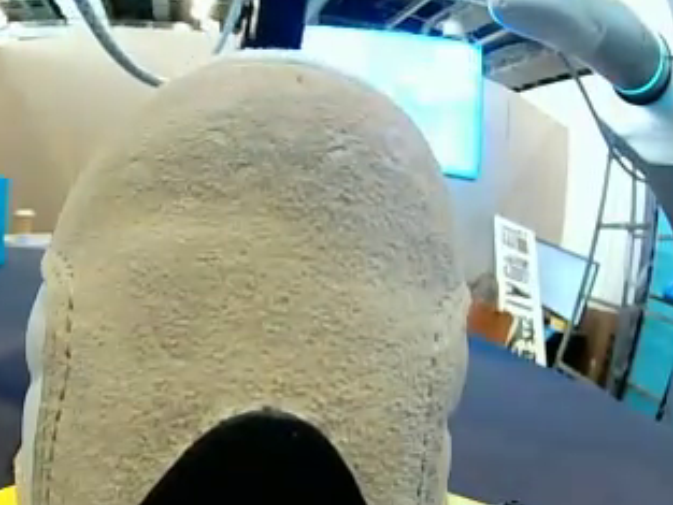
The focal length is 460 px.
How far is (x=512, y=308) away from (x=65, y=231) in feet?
8.054

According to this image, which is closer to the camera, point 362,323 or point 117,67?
point 362,323

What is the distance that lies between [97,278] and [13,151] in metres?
2.746

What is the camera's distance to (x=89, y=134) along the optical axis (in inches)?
84.34

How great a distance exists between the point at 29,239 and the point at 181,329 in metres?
1.827

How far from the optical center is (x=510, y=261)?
2.462 m

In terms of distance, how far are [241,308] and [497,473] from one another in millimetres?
200

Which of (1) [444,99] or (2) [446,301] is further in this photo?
(1) [444,99]

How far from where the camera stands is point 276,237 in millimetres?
63

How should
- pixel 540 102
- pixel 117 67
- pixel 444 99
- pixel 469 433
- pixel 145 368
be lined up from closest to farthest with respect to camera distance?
pixel 145 368 → pixel 469 433 → pixel 444 99 → pixel 117 67 → pixel 540 102

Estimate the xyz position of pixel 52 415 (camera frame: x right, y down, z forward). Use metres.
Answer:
(-0.039, 0.022, 0.051)

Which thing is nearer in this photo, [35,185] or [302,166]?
[302,166]

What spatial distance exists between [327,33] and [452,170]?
840mm

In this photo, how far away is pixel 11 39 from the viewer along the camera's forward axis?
2051mm

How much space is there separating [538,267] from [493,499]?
8.898 feet

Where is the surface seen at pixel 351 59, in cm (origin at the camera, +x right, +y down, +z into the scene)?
(10.8, -89.1, 198.0)

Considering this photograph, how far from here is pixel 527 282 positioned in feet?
8.021

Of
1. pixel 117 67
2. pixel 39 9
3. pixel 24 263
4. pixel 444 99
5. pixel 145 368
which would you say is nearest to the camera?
pixel 145 368

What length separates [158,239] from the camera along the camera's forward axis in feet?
0.195

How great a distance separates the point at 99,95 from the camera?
7.033 ft

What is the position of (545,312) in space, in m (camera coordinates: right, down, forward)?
(1.264, 0.311, 2.505)

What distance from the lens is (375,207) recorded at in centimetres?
6.8

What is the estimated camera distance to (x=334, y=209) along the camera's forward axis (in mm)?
66
